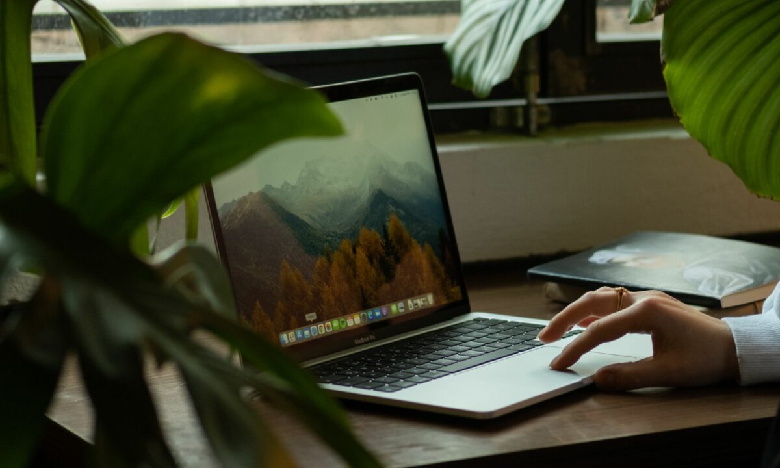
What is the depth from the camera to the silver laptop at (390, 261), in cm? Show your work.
Edges: (317, 87), (581, 388)
True size parallel to the image plane ≈ 29.3 cm
Size in pixels = √((581 − 317)² + (388 − 87)²) = 400 px
Focal length ≈ 1680 px
Distance from the camera = focal length × true size ÷ size in pixels = 1680 × 29.3 ÷ 400 = 123.1 cm
